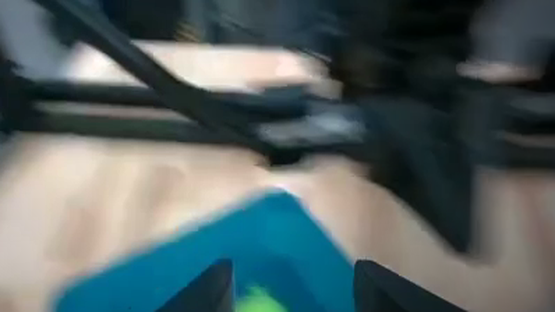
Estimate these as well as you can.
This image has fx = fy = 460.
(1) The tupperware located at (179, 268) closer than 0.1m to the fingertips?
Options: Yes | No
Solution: No
